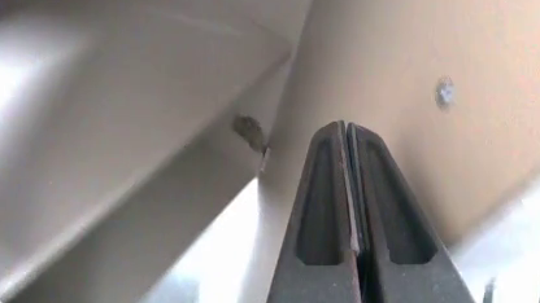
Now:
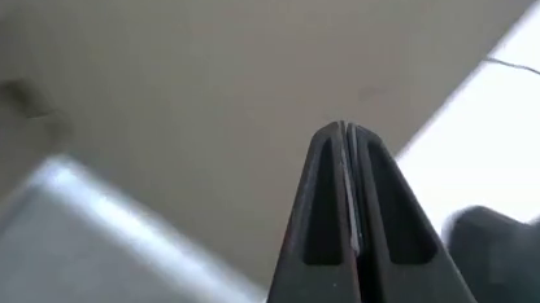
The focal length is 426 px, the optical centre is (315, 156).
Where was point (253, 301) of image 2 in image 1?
out of view
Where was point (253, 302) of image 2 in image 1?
out of view
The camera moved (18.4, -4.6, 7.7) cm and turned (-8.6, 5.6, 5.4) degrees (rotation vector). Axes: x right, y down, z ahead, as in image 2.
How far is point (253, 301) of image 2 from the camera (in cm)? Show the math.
Match in image 1: out of view, so can't triangulate
Depth: about 76.1 cm
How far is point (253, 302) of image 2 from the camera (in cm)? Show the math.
Match in image 1: out of view, so can't triangulate
Depth: about 76.2 cm
